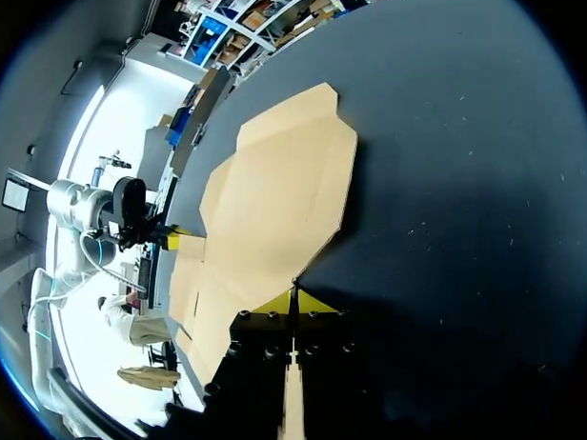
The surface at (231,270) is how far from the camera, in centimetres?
20.7 centimetres from the camera.
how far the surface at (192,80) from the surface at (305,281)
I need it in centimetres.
Just about 374.2 centimetres.
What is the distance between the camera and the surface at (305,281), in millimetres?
Around 130 millimetres.
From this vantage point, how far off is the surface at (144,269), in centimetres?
That's 112.6 centimetres.
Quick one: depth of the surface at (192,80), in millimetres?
About 2453 millimetres.
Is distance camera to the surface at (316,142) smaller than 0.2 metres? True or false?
True.
